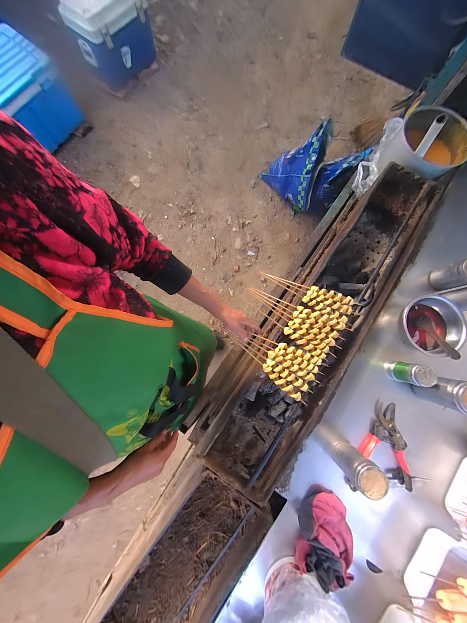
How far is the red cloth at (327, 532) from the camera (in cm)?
49.2
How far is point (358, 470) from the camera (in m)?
0.461
